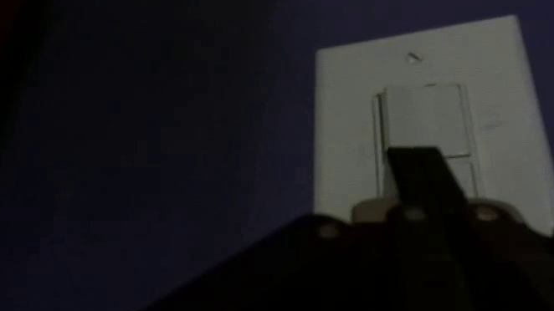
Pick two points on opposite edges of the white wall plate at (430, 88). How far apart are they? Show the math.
Physical size ≈ 7.9 cm
Edges: (315, 124), (542, 124)
Size in pixels = 542 - 315 = 227 px
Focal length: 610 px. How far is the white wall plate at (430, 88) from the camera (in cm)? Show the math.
Depth = focal length · physical size / size in pixels = 610 · 7.9 / 227 = 21.2 cm
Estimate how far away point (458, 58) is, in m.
0.228
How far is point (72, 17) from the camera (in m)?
0.308
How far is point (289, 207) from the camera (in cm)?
21.8
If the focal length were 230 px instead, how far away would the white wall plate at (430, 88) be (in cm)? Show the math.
Depth = focal length · physical size / size in pixels = 230 · 7.9 / 227 = 8.0 cm
